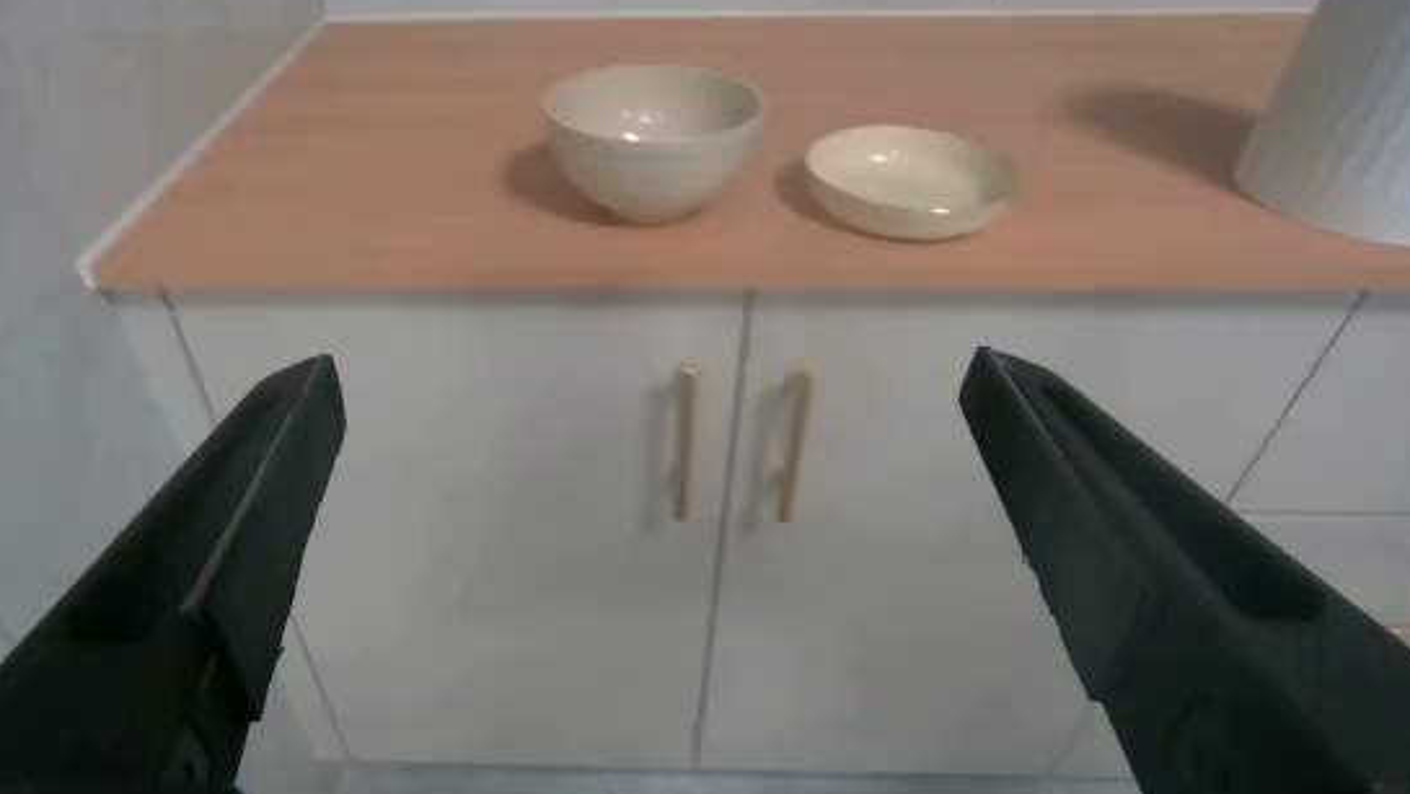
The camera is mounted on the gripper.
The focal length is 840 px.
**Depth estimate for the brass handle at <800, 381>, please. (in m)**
The depth is 0.568 meters.

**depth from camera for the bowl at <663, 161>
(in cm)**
Maybe 48.9 centimeters.

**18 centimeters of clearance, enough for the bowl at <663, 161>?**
Yes.

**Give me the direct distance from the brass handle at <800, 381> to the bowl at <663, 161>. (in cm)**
I'd say 17.8 centimeters.

